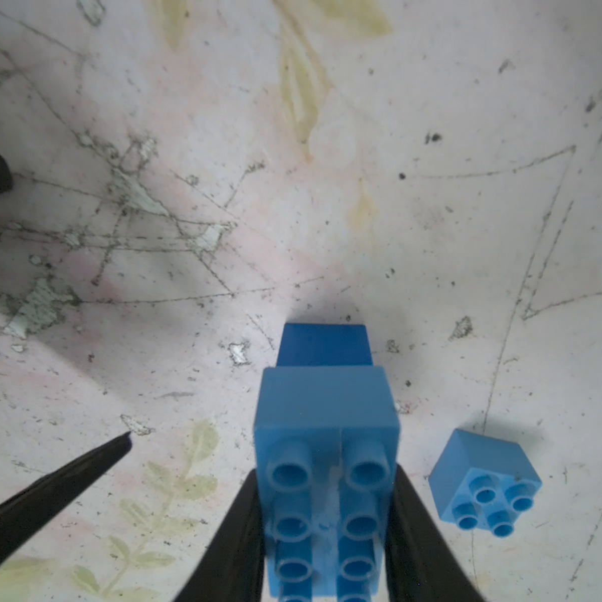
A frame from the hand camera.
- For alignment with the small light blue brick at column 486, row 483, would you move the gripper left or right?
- right
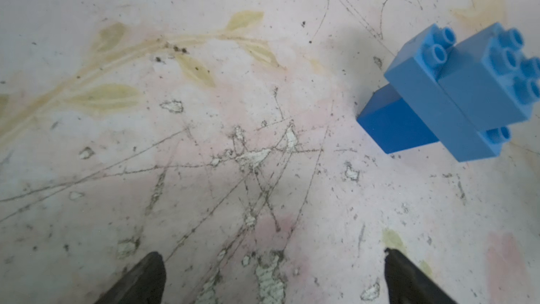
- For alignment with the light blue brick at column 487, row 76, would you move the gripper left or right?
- right
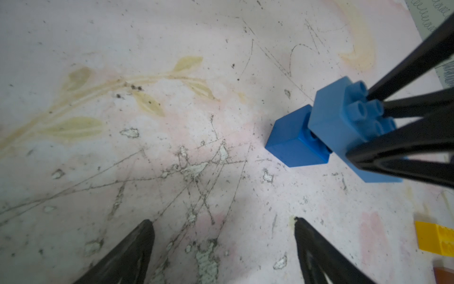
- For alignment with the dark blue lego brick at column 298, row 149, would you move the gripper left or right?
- right
